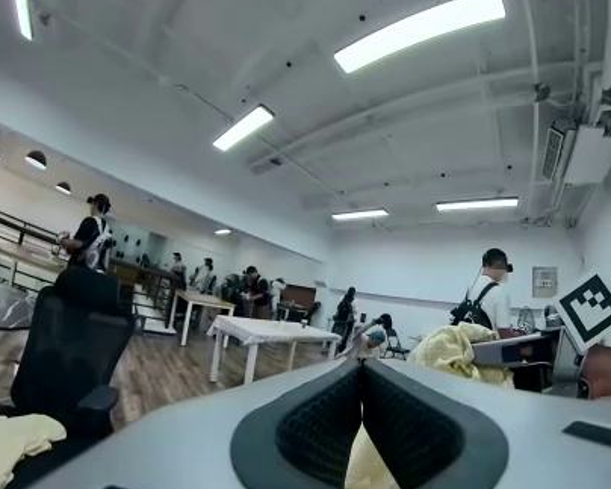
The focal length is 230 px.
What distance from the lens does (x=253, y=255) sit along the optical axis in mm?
7562

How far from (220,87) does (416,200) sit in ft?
15.28

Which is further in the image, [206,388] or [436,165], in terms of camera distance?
[436,165]

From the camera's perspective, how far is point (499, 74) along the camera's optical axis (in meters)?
1.63

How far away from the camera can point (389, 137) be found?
3.44 m

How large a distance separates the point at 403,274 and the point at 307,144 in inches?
157.11

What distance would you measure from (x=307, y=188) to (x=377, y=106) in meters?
3.30

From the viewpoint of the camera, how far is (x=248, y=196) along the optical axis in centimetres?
562.6

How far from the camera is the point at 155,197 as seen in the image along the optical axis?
4319mm

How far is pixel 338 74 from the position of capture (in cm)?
282.1

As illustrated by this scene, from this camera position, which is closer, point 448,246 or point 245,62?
point 245,62

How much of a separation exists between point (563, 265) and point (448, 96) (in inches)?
166.08

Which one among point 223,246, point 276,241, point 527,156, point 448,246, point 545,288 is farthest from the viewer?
point 223,246

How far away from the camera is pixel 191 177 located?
4699 millimetres

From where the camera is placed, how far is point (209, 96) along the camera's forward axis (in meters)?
3.83

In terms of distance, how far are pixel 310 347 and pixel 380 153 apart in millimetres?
5393

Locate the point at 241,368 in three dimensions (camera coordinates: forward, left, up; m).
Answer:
(3.606, 1.155, -2.064)

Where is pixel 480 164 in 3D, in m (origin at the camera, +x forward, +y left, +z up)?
(3.107, -2.987, 1.477)

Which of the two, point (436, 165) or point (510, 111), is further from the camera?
point (436, 165)

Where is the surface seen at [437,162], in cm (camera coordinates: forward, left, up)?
(353.3, -234.2, 153.8)

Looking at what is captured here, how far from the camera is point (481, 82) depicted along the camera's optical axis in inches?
72.76

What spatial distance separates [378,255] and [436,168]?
316.8cm

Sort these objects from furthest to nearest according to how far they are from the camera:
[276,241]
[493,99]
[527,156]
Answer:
[276,241] → [527,156] → [493,99]
